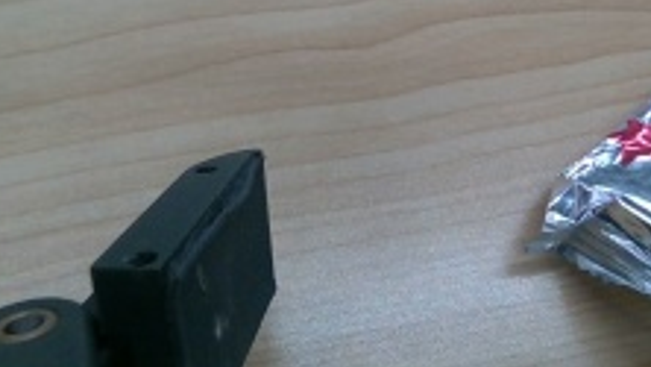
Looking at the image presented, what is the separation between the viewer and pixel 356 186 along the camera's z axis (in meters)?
0.138

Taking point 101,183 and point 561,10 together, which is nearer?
point 101,183

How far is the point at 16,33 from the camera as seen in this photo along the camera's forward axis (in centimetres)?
15.3

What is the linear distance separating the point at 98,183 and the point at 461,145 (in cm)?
7.7

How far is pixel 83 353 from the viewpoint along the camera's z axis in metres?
0.068

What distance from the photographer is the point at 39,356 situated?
6.8 cm

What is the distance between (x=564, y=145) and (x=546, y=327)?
0.154 feet

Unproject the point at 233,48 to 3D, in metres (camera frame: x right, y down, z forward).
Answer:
(-0.021, -0.031, 0.155)

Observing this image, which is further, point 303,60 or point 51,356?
point 303,60

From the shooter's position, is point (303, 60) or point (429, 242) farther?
point (303, 60)

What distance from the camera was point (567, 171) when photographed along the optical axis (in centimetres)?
13.9

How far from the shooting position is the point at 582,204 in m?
0.121

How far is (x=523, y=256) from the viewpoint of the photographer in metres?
0.131

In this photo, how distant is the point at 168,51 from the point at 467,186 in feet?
0.244

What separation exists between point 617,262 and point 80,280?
10.1 centimetres

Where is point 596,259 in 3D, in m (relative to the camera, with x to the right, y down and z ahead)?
(0.054, 0.015, 0.120)

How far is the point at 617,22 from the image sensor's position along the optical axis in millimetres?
169

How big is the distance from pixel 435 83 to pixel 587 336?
0.069 m

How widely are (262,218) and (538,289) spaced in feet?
0.203

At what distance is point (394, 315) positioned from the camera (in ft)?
0.405

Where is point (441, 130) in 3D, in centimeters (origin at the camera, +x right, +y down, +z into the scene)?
(2.7, -1.2, 14.7)

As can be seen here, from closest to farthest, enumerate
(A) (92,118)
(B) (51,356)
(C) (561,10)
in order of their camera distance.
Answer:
(B) (51,356) < (A) (92,118) < (C) (561,10)

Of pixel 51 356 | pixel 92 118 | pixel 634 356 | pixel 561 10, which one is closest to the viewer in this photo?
pixel 51 356
